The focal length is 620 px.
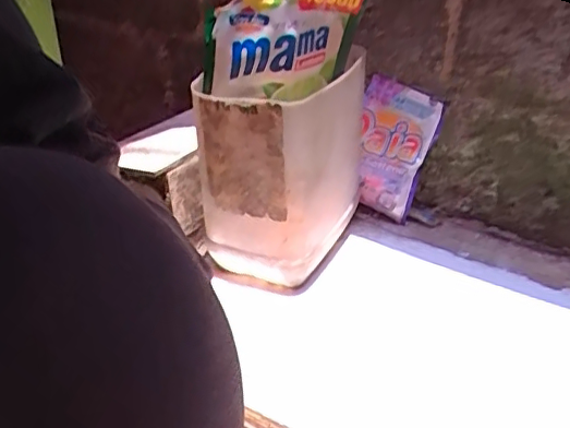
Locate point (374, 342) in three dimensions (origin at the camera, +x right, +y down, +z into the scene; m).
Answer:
(0.109, 0.157, 0.755)

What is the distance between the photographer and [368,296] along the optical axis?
28.31 inches

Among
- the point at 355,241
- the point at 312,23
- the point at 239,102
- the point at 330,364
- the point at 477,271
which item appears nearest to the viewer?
the point at 239,102

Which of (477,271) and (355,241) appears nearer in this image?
(477,271)

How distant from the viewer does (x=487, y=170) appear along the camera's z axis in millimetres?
623

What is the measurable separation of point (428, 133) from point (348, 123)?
8.8 centimetres

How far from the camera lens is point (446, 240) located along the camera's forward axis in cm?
67.5

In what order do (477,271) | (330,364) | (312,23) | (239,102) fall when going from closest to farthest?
(239,102) < (312,23) < (477,271) < (330,364)

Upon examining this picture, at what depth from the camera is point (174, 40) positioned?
766 millimetres

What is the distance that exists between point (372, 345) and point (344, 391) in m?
0.09

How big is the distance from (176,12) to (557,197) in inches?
18.87

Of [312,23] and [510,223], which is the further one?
[510,223]

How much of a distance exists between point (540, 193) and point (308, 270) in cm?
24.2

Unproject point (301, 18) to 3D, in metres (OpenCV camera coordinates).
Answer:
(0.014, -0.164, 0.520)

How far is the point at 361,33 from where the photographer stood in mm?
657

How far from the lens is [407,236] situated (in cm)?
65.9

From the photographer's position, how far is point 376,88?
2.080ft

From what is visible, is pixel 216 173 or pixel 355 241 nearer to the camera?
pixel 216 173

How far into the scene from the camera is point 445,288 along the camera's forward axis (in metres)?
0.63

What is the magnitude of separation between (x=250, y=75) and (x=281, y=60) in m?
0.03

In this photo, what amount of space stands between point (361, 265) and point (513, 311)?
17.2cm

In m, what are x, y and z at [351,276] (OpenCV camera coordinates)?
(0.077, 0.073, 0.716)

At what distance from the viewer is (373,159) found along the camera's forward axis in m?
0.66
